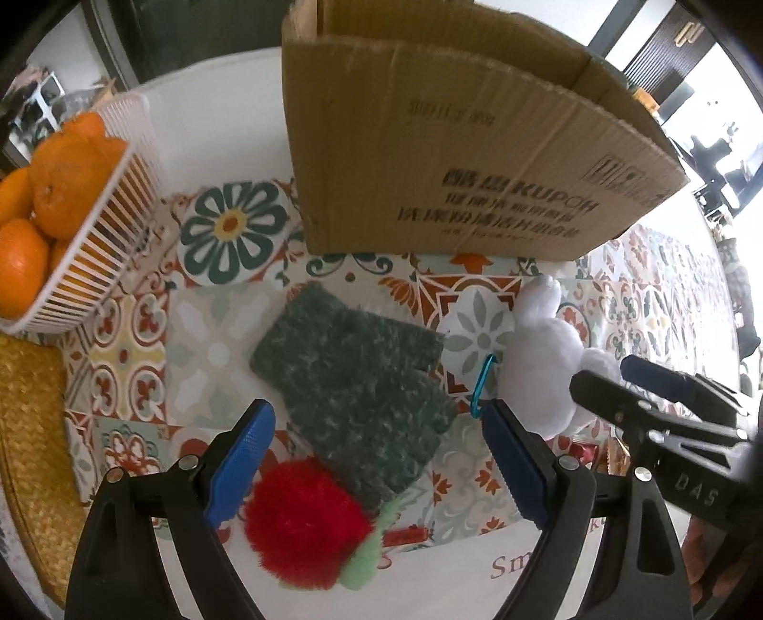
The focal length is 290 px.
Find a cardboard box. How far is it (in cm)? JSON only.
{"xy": [443, 126], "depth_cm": 8.8}
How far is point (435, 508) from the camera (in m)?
0.17
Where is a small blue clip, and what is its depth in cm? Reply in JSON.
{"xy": [491, 358], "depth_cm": 19.7}
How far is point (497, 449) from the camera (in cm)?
9.5
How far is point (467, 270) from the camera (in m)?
0.21
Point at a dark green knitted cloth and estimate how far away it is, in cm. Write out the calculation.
Pixel: (358, 392)
Edge pixels: (303, 435), (422, 328)
Span in the image = sqrt((422 - 303)**2 + (435 - 328)**2) = 160 px
Actual span ~ 9.1 cm
Distance from the camera = focal length * actual span / span in the image = 290 * 9.1 / 160 = 16.5 cm
